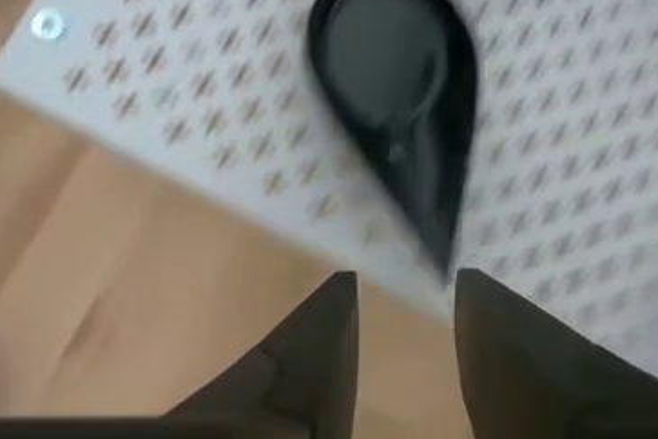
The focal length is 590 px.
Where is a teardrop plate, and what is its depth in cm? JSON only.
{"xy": [397, 80], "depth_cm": 16.5}
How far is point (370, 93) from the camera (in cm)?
16.5
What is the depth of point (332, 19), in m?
0.167
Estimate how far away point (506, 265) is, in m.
0.180
